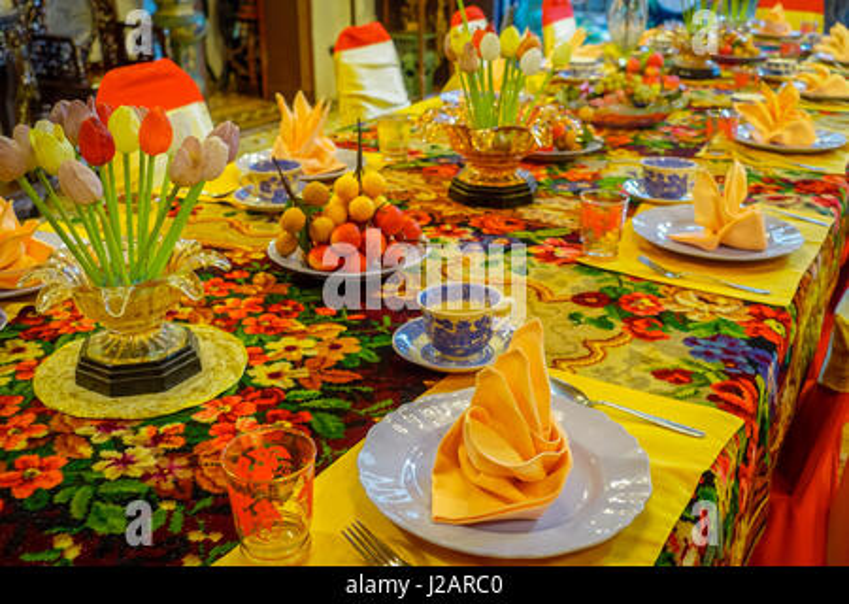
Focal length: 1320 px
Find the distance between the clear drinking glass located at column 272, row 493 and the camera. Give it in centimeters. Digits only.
105.7
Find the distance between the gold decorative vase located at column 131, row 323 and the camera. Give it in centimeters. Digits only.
132.2
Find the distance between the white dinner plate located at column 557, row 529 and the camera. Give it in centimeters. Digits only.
108.6
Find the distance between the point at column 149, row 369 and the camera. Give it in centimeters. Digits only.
132.0
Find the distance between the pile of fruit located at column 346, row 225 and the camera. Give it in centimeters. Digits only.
156.7
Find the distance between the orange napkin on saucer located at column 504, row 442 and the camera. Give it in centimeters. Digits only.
114.3
